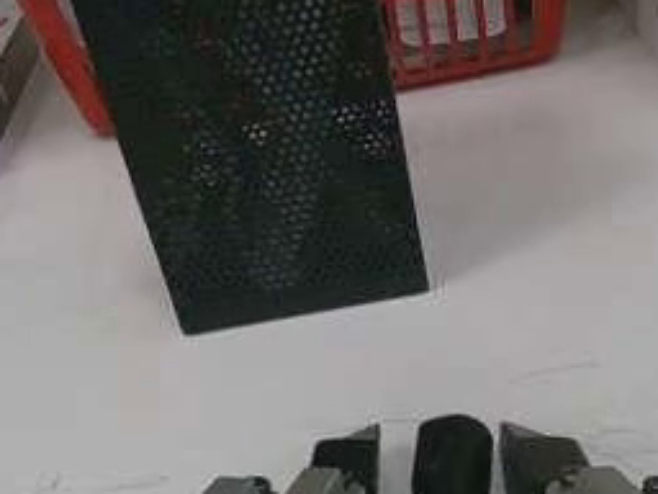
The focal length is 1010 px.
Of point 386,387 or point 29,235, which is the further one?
point 29,235

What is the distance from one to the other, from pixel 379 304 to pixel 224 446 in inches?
2.32

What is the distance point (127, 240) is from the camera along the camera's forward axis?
12.81 inches

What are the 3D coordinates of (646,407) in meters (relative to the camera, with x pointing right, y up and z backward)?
(0.071, -0.036, -0.220)

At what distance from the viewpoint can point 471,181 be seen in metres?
0.315

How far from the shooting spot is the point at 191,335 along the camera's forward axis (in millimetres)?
276

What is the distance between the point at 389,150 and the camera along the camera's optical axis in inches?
9.76

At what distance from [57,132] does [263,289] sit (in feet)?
0.574

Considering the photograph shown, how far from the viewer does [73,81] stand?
0.377 metres

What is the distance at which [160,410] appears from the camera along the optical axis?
252 millimetres

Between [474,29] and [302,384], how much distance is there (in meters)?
0.172

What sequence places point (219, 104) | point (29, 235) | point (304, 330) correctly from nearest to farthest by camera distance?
point (219, 104) < point (304, 330) < point (29, 235)

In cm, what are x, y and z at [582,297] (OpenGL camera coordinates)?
(6.6, -1.3, -25.7)

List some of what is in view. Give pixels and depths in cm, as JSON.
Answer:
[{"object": "dark pen", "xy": [445, 472], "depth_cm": 19.9}]

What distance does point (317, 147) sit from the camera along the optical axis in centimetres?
24.7

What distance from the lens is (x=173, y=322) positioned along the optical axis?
0.925 ft

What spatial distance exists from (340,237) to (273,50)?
53mm
